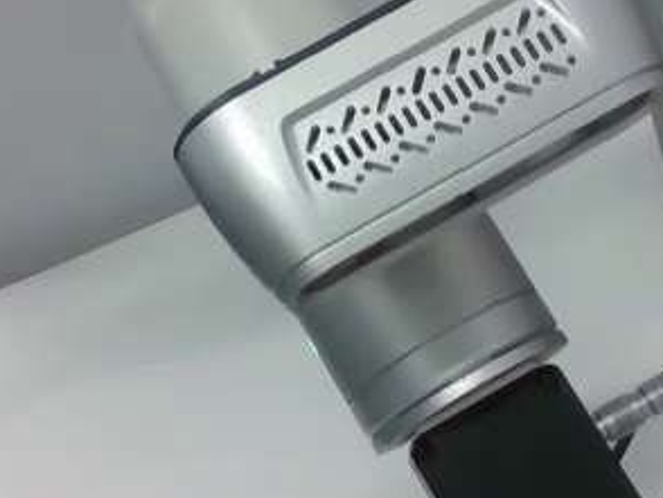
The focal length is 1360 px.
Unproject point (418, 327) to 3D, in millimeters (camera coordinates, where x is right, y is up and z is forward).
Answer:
(19, -18, 303)

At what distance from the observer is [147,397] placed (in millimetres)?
646

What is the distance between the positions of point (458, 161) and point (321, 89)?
0.033 metres

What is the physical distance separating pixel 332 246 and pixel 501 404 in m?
0.058

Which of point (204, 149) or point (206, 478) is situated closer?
point (204, 149)

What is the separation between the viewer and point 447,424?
1.012ft

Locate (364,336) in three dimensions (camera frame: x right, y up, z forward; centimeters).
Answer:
(0.7, -2.0, 30.5)

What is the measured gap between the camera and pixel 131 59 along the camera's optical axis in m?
0.813

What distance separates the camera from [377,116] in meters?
0.285

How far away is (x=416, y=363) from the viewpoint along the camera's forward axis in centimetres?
30.3

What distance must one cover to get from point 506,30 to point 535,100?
16 mm

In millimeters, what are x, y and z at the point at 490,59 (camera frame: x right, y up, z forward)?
(33, 39, 284)

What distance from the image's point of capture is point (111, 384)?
66.8 centimetres

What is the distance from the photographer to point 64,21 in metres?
0.795

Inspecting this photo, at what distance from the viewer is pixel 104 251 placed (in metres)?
0.806

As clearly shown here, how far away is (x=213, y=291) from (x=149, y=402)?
0.302 feet

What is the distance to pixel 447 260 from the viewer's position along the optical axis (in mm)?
306

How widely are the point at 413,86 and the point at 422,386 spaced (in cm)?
6.7

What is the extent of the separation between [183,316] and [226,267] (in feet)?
0.150

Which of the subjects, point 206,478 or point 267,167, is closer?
point 267,167
